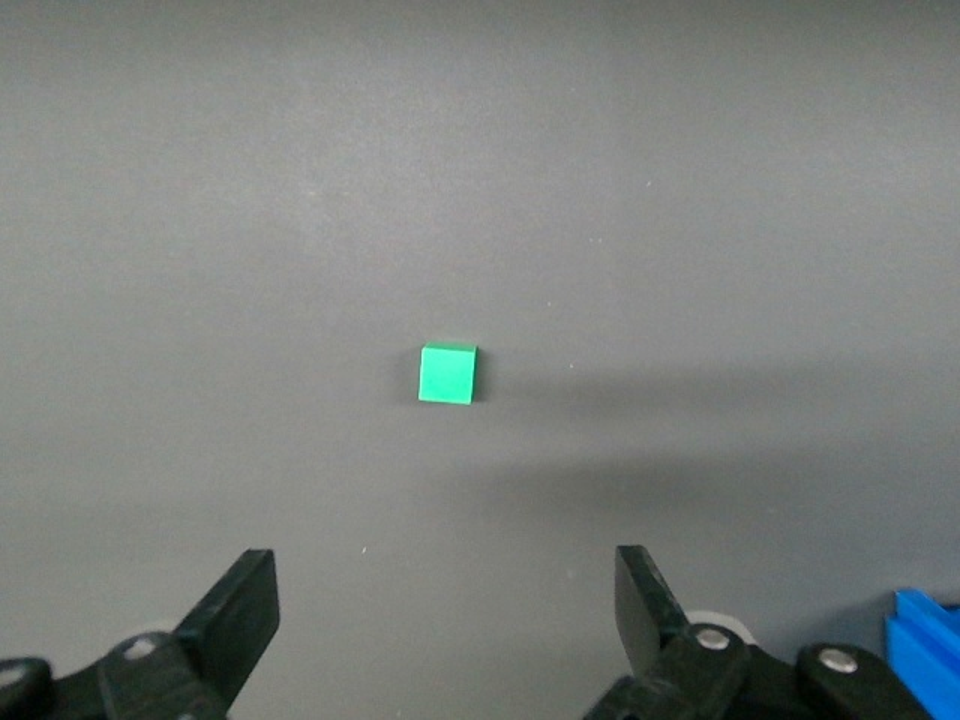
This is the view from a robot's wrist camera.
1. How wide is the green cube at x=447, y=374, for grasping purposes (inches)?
That'd be about 1.6 in.
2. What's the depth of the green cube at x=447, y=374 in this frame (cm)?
39.2 cm or so.
